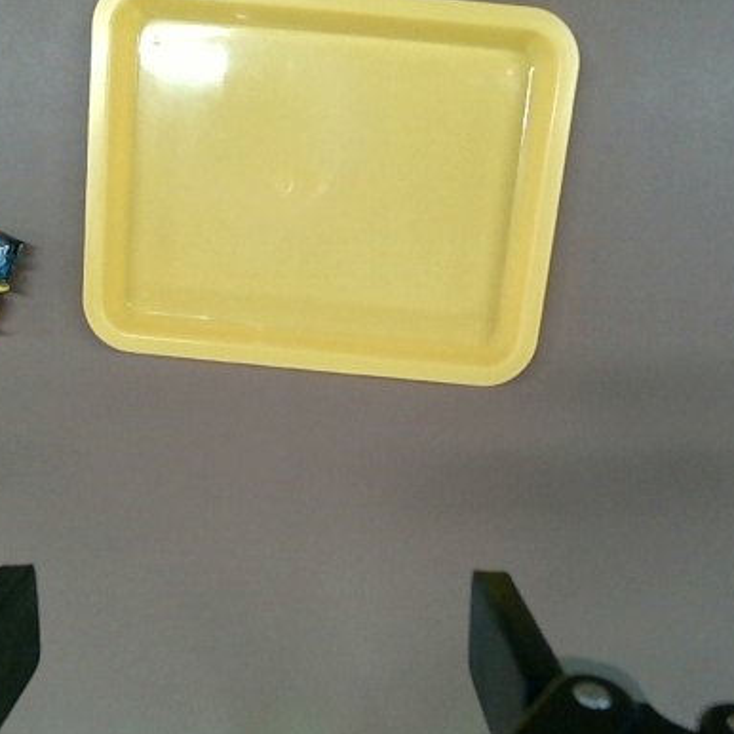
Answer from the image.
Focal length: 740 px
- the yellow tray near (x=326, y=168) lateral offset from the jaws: 2.6 cm to the right
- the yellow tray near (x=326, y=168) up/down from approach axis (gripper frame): 12.5 cm up
